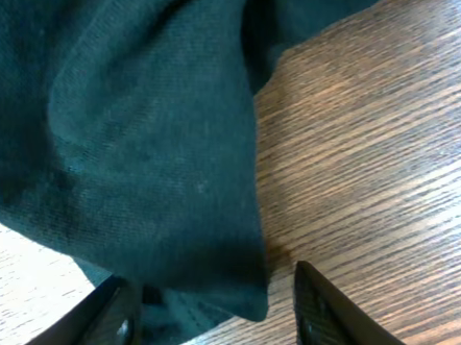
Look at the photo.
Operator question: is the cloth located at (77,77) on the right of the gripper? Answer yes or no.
No

